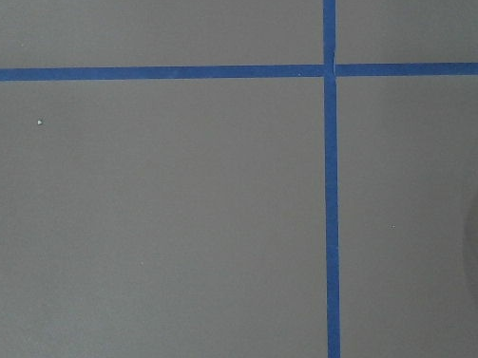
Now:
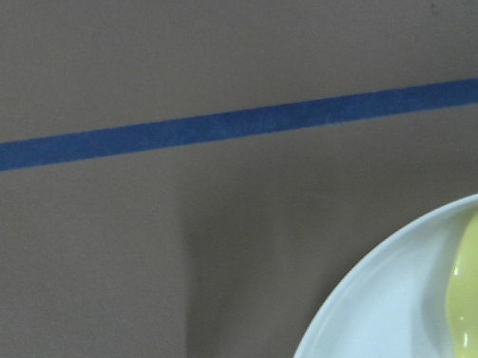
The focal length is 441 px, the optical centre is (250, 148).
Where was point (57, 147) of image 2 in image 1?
[402, 69]
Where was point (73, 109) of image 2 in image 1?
[411, 53]
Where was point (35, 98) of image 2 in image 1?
[395, 45]
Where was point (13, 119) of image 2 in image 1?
[384, 54]
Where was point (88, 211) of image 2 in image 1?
[412, 100]
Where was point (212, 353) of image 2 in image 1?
[460, 174]
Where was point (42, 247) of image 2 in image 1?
[389, 114]
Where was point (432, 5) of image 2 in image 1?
out of view
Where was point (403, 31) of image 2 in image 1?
out of view
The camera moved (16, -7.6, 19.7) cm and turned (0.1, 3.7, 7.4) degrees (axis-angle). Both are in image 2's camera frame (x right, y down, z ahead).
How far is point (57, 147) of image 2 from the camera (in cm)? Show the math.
Match in image 1: (402, 69)
Lens distortion: small
Without the rotation = (402, 69) rotated by (-0.1, -3.7, -7.4) degrees = (360, 55)
Parallax in x = 360 − 57 = 303 px
Pixels from centre = 360 − 250 = 110 px
Depth = (focal length × move right − pixels from centre × move ahead) / parallax = (441 × 16 − 110 × 19.7) / 303 = (7056 − 2167) / 303 = 4889 / 303 = 16.1 cm
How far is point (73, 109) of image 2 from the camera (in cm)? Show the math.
Match in image 1: (411, 53)
Lens distortion: small
Without the rotation = (411, 53) rotated by (-0.1, -3.7, -7.4) degrees = (366, 38)
Parallax in x = 366 − 73 = 293 px
Pixels from centre = 366 − 250 = 116 px
Depth = (focal length × move right − pixels from centre × move ahead) / parallax = (441 × 16 − 116 × 19.7) / 293 = (7056 − 2285.2) / 293 = 4770.8 / 293 = 16.3 cm
